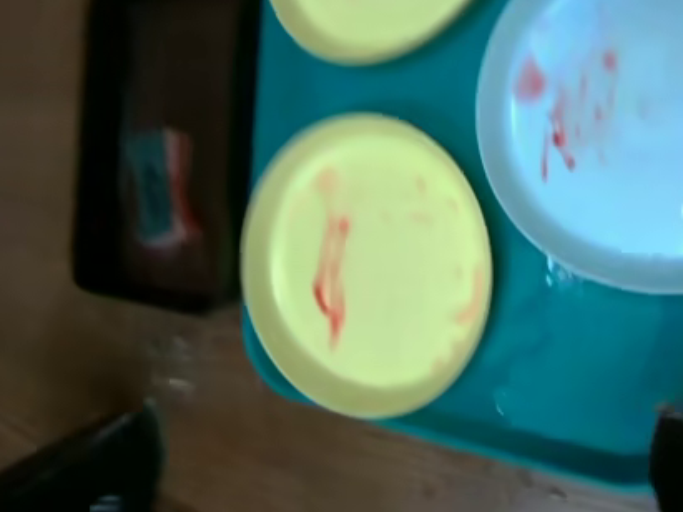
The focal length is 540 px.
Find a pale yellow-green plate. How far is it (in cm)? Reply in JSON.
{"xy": [366, 243], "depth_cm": 35.4}
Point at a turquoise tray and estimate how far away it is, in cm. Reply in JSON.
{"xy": [595, 351], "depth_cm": 28.3}
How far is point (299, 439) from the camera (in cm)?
38.3
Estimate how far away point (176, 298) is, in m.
0.448
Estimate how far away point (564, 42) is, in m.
0.284
